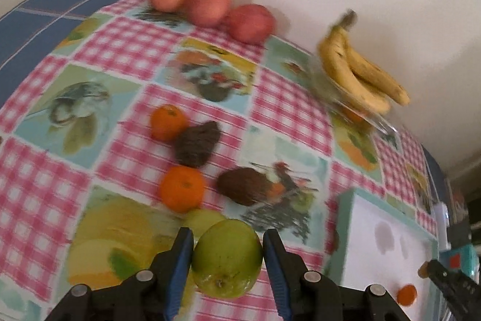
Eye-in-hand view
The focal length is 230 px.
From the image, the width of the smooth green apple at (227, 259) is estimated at 1.3 inches.
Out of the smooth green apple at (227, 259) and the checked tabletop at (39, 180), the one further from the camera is the checked tabletop.
